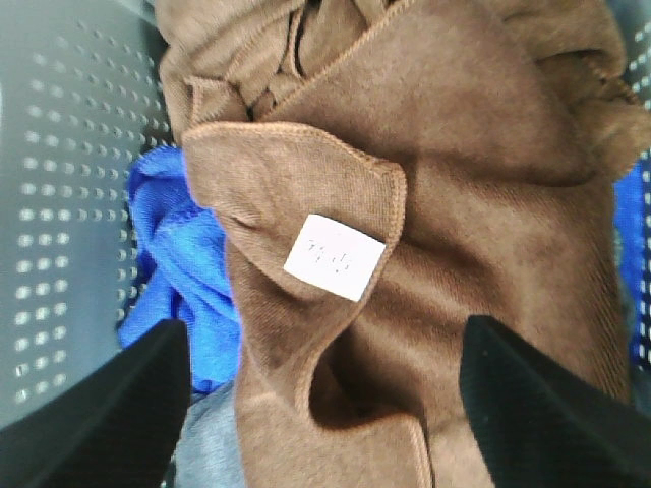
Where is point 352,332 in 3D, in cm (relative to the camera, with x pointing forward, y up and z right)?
(21.9, -4.9, 1.3)

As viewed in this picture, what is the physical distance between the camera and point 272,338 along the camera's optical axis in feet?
0.659

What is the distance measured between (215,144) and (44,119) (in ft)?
0.221

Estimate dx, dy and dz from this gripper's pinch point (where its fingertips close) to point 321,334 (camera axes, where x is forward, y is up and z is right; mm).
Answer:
(65, -10, -1)

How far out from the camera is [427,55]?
8.57 inches

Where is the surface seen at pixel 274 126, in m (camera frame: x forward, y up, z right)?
(0.207, 0.039, -0.020)

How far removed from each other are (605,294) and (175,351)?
157 mm

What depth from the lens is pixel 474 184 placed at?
0.689 feet

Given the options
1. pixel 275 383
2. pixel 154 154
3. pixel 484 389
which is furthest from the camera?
pixel 154 154

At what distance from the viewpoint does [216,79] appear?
0.891 feet

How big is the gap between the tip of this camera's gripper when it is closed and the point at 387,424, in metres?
0.092

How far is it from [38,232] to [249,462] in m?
0.130

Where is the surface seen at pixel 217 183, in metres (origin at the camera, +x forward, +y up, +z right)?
(0.216, 0.016, -0.046)

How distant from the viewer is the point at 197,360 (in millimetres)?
243

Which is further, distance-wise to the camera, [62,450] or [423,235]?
[423,235]

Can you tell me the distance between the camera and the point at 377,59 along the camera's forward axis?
23.0cm

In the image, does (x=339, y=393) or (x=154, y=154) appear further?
(x=154, y=154)

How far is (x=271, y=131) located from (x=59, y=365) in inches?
5.35

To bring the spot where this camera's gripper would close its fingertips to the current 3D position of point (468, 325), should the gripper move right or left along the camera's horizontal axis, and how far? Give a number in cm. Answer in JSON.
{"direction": "right", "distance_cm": 3.3}

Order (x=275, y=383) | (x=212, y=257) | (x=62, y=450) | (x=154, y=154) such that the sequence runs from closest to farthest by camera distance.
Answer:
(x=62, y=450) → (x=275, y=383) → (x=212, y=257) → (x=154, y=154)

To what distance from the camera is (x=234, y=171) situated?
0.717 feet

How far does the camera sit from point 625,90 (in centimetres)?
21.3

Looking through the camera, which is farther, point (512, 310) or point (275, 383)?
point (512, 310)

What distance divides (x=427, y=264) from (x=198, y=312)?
111 mm

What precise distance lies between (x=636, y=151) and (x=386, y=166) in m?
0.110

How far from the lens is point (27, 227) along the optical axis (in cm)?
19.9

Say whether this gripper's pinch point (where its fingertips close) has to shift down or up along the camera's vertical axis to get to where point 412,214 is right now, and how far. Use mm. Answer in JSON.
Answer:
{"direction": "up", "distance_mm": 35}
